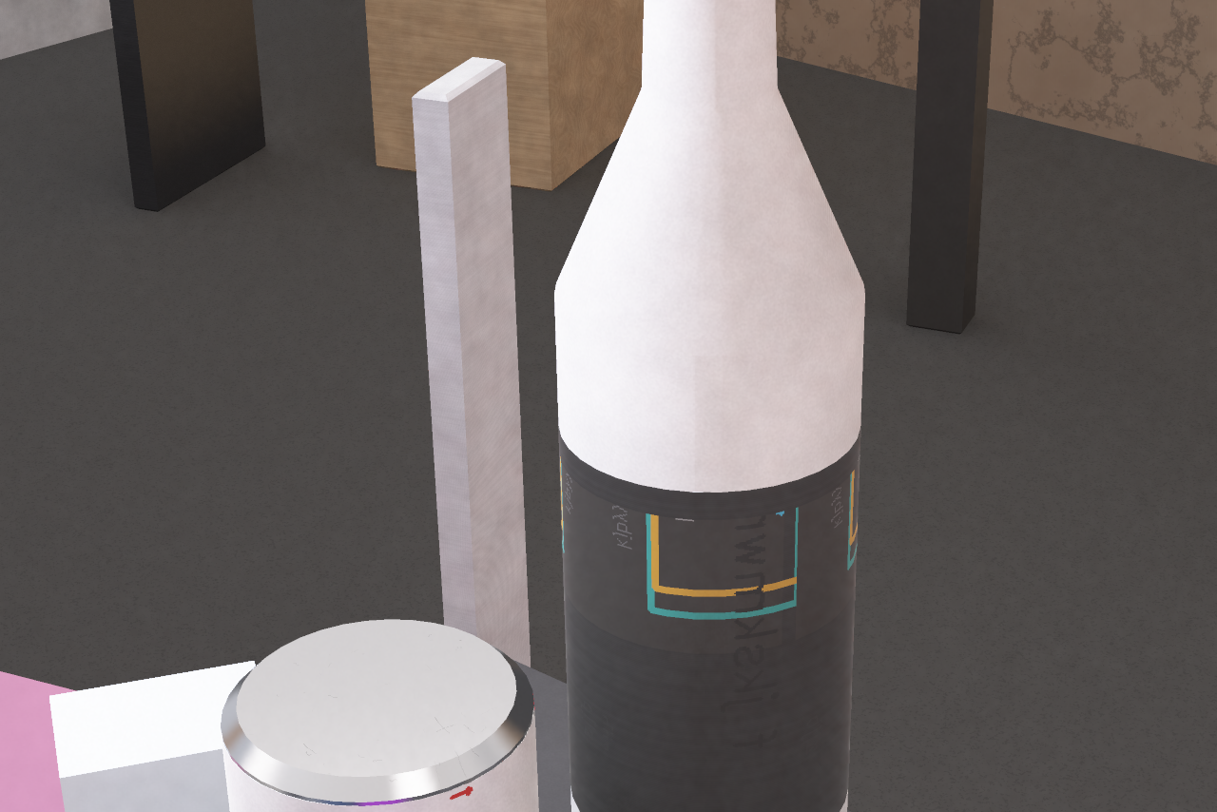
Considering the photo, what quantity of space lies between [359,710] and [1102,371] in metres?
2.475

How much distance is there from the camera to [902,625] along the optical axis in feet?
7.722

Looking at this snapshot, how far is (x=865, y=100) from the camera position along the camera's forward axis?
3872 mm

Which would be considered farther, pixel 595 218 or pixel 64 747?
pixel 64 747

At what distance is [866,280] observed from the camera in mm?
3172

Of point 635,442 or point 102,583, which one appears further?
point 102,583

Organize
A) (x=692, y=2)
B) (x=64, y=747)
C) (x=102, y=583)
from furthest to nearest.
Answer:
(x=102, y=583) → (x=64, y=747) → (x=692, y=2)

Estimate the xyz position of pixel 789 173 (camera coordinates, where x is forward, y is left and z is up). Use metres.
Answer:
(0.518, -0.042, 0.054)

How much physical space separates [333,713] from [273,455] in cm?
223.3

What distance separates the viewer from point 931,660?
2292mm

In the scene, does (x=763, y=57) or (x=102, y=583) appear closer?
(x=763, y=57)

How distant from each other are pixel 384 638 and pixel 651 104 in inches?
5.76

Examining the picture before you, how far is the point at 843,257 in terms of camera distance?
53.3 centimetres

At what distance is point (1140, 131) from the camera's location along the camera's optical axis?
142.95 inches

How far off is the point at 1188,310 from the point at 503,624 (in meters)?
1.462

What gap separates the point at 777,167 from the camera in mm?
516

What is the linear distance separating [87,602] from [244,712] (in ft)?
6.467

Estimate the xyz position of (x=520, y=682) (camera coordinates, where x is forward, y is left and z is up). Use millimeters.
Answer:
(532, 21, -66)

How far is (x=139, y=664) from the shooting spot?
91.14 inches

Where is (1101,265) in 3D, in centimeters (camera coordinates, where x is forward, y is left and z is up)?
(320.2, -70.7, 20.1)

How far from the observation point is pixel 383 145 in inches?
141.54

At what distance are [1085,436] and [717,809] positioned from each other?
2.230 metres

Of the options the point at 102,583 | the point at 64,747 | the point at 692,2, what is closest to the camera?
the point at 692,2
